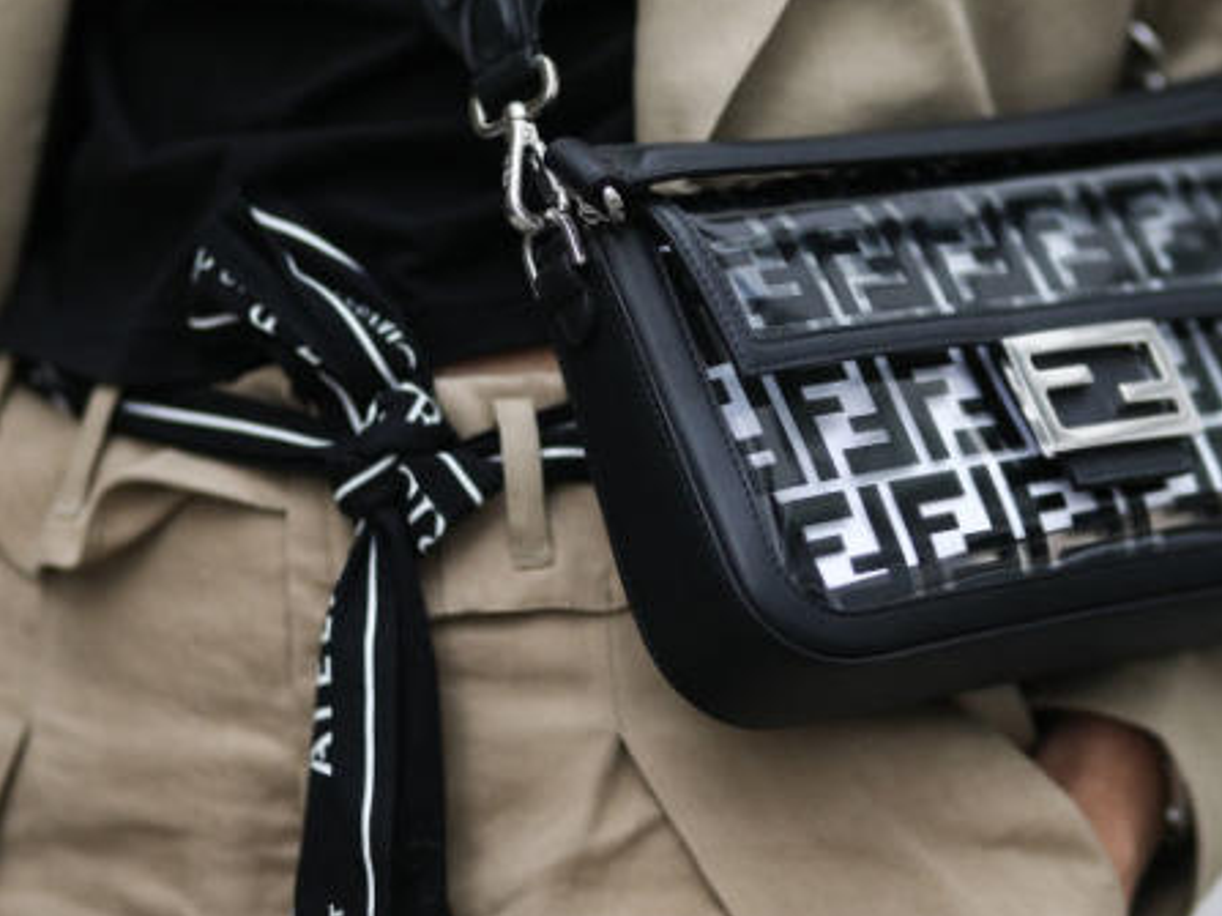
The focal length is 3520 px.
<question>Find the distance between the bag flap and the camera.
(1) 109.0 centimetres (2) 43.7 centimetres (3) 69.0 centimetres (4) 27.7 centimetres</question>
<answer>(1) 109.0 centimetres</answer>
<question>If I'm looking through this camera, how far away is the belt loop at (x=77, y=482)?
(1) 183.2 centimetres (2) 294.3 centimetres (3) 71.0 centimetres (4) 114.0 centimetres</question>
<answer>(4) 114.0 centimetres</answer>
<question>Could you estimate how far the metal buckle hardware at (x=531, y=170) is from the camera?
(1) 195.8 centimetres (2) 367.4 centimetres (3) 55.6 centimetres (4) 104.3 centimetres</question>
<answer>(4) 104.3 centimetres</answer>
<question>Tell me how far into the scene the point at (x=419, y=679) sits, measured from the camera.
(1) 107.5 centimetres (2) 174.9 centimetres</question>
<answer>(1) 107.5 centimetres</answer>
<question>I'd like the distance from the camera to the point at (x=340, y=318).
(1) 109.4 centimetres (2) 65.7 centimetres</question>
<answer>(1) 109.4 centimetres</answer>
